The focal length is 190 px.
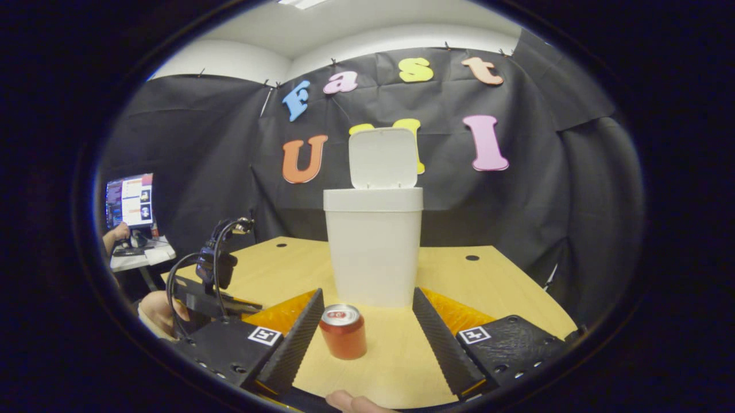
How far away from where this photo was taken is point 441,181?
73.8 cm

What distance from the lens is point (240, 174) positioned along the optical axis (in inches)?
36.59

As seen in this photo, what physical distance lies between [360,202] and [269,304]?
36.0 cm

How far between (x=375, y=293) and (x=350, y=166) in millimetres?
403

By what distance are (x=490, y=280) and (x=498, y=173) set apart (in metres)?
0.510

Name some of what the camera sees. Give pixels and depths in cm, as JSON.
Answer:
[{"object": "pop can", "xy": [343, 331], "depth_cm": 17.5}]

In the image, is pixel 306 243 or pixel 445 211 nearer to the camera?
pixel 445 211

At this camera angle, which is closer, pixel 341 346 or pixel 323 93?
pixel 341 346

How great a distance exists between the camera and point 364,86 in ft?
2.692

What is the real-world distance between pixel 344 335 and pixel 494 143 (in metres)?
0.883

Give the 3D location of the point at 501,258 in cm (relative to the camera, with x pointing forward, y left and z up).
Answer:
(54.2, -49.6, -20.3)

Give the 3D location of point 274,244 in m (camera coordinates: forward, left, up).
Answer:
(0.874, 0.511, -0.201)

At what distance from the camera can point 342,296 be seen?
1.312 ft

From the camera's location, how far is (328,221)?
0.366 m

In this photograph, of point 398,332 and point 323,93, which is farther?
point 323,93

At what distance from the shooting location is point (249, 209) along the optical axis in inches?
40.27

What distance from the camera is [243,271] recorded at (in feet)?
1.655

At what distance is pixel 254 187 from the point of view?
103.5 centimetres
